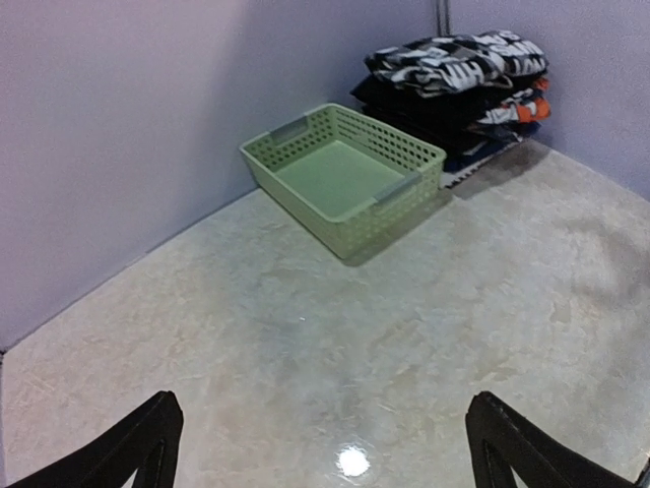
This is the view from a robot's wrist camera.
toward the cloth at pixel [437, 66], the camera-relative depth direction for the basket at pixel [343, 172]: closer
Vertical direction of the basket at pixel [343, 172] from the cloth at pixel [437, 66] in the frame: down
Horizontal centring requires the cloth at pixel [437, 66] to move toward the left.
